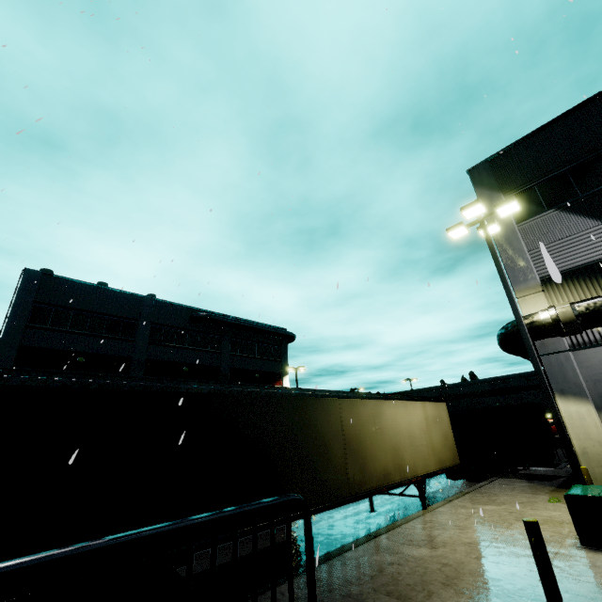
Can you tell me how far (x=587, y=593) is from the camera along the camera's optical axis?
194 inches

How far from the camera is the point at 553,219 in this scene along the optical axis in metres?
12.9

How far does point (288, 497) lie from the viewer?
1.41m

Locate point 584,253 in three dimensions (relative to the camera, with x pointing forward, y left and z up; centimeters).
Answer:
(1190, -1121, 188)

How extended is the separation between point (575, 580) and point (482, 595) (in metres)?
1.82

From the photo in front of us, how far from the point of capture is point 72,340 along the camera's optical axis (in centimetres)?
2244

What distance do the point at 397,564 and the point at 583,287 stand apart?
12.0 metres

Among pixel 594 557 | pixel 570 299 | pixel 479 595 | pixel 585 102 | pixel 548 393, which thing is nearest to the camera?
pixel 479 595

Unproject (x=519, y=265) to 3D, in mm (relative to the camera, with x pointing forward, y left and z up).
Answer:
(13242, -9621, 1552)

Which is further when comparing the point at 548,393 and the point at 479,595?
the point at 548,393

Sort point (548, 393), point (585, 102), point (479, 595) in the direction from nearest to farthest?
point (479, 595), point (548, 393), point (585, 102)

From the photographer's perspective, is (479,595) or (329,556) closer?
(479,595)

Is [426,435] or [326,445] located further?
[426,435]

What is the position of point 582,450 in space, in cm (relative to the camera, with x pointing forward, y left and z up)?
(1052, -985, -521)

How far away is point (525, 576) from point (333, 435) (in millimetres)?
4465

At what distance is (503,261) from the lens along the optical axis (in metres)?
13.7

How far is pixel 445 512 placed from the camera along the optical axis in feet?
32.9

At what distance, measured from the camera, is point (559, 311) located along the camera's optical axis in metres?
10.8

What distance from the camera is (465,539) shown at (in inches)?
297

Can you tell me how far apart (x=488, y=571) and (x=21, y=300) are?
92.5ft

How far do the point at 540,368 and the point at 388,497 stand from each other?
9.19 meters

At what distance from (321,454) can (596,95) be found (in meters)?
18.0

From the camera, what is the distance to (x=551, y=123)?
1376cm
